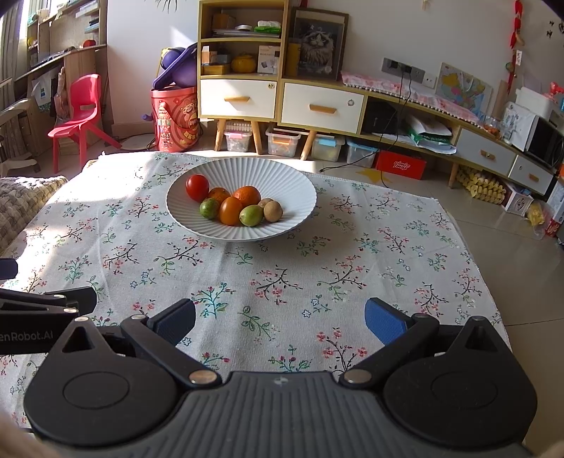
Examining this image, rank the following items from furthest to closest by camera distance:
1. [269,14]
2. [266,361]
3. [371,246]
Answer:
[269,14]
[371,246]
[266,361]

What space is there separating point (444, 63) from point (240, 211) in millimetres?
1515

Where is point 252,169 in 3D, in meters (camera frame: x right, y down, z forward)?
(-0.045, -0.117, 0.424)

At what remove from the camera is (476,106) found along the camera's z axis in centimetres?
110.7

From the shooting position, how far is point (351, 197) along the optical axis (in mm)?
454

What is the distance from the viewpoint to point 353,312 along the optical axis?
10.73 inches

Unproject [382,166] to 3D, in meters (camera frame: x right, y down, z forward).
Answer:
(0.535, -0.383, 1.262)

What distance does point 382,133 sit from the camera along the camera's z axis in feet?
3.719

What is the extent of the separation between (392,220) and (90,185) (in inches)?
22.01

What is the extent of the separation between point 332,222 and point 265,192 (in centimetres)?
11.2

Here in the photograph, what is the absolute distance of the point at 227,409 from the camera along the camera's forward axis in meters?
0.045

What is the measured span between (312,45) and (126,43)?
3.716ft

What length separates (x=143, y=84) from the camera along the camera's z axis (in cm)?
124.9

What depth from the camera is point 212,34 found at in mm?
924

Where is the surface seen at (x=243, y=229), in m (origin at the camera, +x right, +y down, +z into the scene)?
(-0.046, -0.013, 0.328)

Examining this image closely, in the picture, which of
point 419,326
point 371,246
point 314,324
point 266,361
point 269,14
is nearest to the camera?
point 419,326

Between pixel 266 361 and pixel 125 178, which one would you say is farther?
pixel 125 178

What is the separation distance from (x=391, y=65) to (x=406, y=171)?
23.36 inches

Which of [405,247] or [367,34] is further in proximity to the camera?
[367,34]

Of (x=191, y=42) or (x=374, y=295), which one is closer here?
(x=374, y=295)

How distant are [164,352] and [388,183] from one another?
1.294m

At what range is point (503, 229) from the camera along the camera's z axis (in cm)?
109.0

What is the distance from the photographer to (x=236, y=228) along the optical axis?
33.1 centimetres
